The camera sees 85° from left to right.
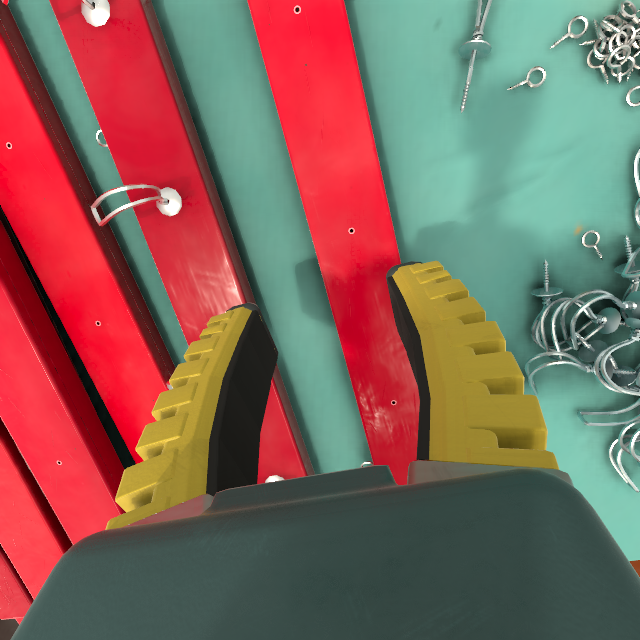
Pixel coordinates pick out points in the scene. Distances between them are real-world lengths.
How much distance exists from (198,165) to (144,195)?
0.113 ft

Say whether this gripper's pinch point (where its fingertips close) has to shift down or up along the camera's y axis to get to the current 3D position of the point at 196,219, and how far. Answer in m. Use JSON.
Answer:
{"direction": "up", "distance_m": 0.055}

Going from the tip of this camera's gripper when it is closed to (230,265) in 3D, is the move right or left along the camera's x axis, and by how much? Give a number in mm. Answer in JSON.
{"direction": "left", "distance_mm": 53}

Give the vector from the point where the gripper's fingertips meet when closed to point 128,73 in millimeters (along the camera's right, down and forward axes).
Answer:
(-99, -124, 32)

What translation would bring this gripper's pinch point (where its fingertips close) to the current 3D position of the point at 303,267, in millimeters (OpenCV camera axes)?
(-13, -32, 68)

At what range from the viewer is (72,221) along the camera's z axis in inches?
7.68

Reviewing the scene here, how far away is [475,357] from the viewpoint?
0.078 meters

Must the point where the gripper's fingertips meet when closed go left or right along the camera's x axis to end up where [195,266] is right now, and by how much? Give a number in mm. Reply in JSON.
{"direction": "left", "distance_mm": 74}

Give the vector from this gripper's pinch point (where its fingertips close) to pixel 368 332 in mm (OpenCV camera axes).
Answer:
(24, 7, 55)

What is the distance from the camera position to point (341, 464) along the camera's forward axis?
0.790 feet

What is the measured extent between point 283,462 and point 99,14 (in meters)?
0.259

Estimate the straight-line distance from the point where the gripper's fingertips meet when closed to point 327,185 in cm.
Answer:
7.9

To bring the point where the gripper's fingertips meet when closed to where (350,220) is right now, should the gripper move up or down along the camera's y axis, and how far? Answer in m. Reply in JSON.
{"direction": "up", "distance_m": 0.052}

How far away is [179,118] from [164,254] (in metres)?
0.070

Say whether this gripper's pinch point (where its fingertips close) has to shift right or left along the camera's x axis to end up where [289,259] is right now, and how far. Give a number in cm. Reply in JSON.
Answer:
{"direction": "left", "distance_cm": 2.2}

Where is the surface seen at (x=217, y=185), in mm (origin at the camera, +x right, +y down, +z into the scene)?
(-60, -78, 201)

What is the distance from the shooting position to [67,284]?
20.5 cm

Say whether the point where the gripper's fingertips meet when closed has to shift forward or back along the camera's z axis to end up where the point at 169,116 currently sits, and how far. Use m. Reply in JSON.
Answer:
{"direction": "forward", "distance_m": 0.036}

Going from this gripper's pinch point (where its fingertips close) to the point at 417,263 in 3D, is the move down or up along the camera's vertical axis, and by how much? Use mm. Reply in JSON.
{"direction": "up", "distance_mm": 21}

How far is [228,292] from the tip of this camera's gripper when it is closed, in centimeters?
8.1
